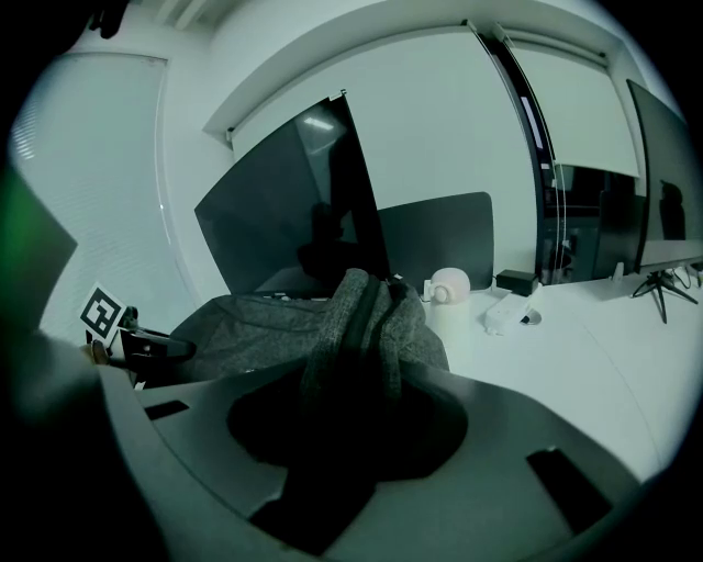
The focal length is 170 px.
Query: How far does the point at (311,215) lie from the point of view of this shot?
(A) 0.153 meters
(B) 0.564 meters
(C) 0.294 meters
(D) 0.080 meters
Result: C
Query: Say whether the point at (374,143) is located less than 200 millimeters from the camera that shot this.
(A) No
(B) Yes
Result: A
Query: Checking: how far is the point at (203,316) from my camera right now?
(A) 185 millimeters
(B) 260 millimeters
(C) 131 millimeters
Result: B
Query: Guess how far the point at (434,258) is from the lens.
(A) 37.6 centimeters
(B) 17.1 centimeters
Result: A
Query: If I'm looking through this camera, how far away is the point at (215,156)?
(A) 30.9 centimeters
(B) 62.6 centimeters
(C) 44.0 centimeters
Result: B
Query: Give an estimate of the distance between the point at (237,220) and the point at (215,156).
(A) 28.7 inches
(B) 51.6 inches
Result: A
